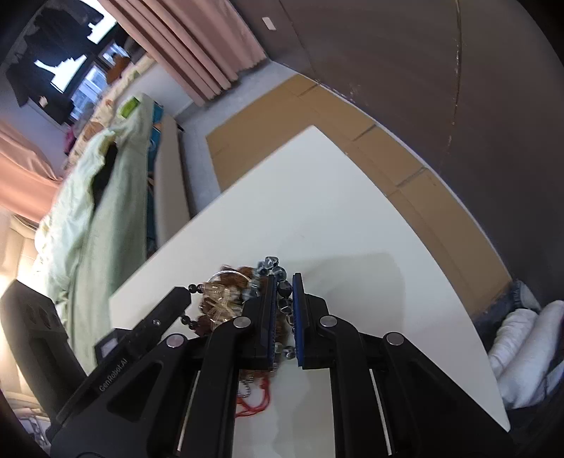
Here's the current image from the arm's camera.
[request] Quick one: pixel [425, 312] nearer the lens than the bed at [116, 197]? Return a boolean.
[reply] true
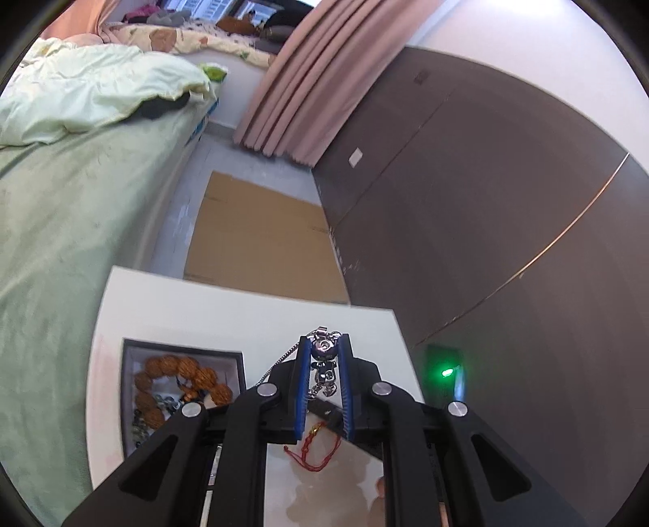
[request] Quick one: the white table at [243, 320] nearer the lens than the black box at [130, 389]? Return a boolean.
[reply] false
